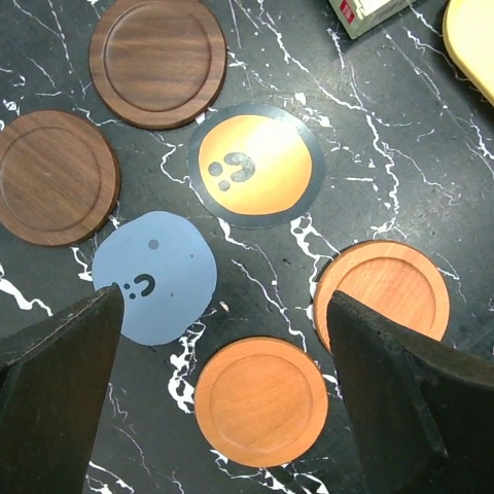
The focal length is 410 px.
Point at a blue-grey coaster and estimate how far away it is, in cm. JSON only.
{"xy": [160, 261], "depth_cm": 27.0}
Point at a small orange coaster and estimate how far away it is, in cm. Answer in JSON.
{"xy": [260, 390], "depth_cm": 27.0}
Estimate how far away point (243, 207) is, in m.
0.269
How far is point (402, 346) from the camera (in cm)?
9.2
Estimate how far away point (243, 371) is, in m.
0.270
